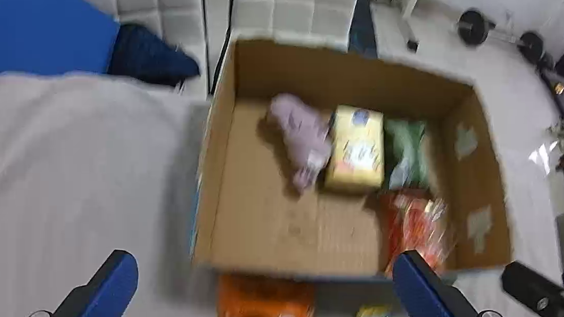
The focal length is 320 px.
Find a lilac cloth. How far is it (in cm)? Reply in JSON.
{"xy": [302, 135], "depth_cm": 36.5}
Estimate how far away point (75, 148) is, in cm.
37.2
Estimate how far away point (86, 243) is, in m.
0.319
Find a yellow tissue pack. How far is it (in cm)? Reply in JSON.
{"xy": [356, 148], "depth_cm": 36.3}
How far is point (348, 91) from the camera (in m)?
0.403
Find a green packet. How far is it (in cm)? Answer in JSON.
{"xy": [405, 140], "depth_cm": 37.0}
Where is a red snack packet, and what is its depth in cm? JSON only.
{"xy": [415, 227], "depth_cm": 33.4}
